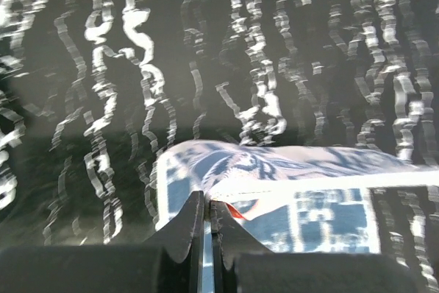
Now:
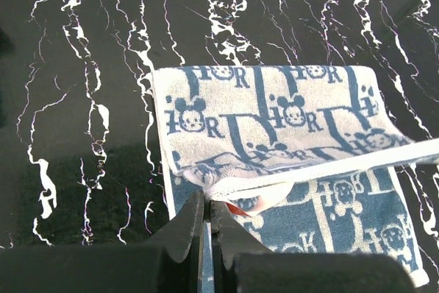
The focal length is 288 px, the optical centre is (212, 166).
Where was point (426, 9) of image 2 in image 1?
out of view
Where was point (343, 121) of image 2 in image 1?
hidden
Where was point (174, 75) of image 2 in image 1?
hidden
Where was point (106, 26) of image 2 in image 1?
[131, 155]
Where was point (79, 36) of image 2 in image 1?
[101, 168]
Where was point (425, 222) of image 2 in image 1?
out of view
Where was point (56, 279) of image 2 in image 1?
on the gripper
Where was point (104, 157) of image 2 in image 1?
out of view
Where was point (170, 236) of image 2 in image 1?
on the gripper
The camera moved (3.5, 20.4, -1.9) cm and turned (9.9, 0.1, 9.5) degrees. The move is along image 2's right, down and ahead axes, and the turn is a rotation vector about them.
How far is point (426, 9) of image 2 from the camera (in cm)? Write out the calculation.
Same point in image 1: out of view, so can't triangulate
Depth by eye ≈ 44.3 cm
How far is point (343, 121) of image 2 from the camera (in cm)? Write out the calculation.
Same point in image 1: hidden, so can't triangulate
Depth by eye ≈ 32.3 cm
